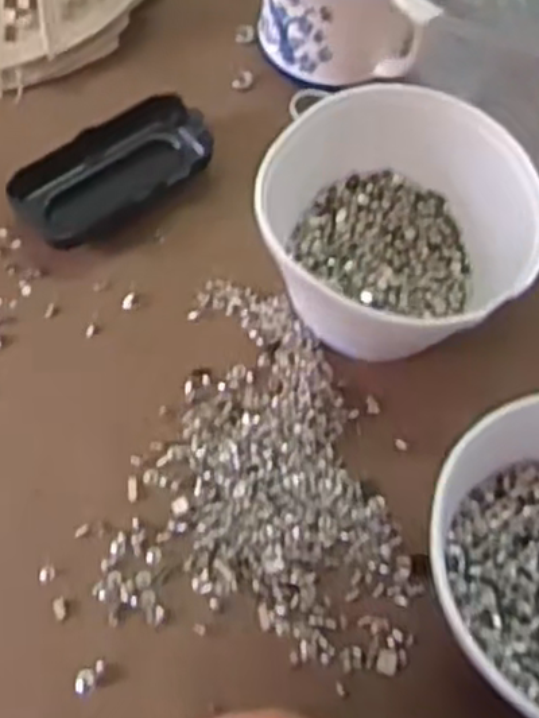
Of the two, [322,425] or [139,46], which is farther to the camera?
[139,46]

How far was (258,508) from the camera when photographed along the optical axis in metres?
0.43

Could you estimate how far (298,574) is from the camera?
0.43 m

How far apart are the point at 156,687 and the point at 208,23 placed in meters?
0.38

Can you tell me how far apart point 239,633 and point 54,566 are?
0.09 metres

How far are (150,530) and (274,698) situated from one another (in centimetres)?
8.7

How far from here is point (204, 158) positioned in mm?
496

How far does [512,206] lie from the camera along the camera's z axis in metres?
0.43

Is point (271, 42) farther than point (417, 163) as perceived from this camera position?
Yes

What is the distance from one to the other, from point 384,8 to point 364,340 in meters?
0.19

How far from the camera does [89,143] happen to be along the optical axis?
49.6cm

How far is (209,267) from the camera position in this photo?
1.594 feet

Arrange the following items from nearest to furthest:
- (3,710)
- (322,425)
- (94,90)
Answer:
(3,710) < (322,425) < (94,90)

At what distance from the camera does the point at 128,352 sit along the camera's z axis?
46.5 centimetres

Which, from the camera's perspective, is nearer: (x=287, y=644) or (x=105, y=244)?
(x=287, y=644)

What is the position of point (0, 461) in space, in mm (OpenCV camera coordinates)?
(-125, 47, 436)

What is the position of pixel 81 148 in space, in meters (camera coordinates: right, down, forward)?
(-0.103, -0.115, 0.494)

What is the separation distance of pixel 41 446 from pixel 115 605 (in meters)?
0.08

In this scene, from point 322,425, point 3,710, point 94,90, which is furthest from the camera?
point 94,90

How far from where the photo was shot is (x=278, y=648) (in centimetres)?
41.6

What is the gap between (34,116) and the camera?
51.9cm

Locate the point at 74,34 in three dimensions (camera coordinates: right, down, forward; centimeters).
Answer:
(-11.0, -18.4, 50.5)

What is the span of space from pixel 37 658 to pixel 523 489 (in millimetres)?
219
